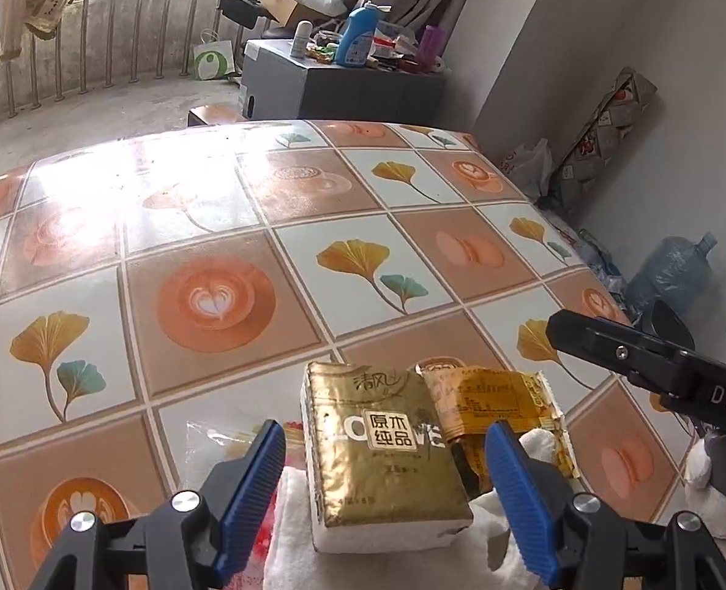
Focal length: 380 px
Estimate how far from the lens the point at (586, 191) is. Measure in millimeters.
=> It's about 1341 millimeters away.
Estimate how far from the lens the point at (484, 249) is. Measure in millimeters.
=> It's about 290 millimeters away.
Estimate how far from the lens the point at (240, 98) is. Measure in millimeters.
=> It's about 1039 millimeters away.
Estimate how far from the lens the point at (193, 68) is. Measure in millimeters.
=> It's about 1658 millimeters away.
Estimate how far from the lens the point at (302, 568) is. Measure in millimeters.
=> It's about 101 millimeters away.
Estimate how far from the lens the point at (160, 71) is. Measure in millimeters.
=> It's about 1595 millimeters away.
